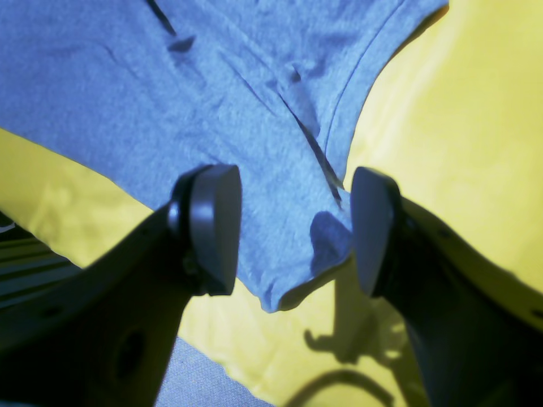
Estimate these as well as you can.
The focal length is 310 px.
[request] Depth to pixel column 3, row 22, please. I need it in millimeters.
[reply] 340mm
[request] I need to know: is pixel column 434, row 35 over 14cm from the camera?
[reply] yep
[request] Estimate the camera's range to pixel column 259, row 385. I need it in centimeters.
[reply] 27.5cm
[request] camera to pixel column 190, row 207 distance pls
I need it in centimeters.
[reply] 8.7cm
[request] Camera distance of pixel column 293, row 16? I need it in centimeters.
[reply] 25.0cm
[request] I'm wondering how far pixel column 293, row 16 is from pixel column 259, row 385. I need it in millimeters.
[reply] 315mm
